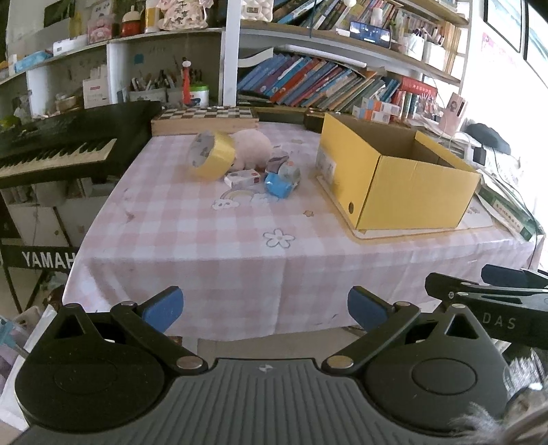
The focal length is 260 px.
Now determine: the point at (70, 262) or the point at (252, 180), which is farther from the camera? Format: JSON -> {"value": "point at (70, 262)"}
If you measured from the camera, would the point at (293, 102) or the point at (215, 264) be closer? Format: JSON -> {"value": "point at (215, 264)"}
Depth of the point at (158, 173) from the viewer? Use centimetres. Round it. Format: JSON -> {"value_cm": 44}
How far is the point at (442, 55) from where the picture was taken? Use centimetres. Round it. Format: JSON -> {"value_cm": 63}
How far away from the viewer does the point at (303, 154) sit? Use centimetres. Round it. Format: JSON -> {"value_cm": 57}
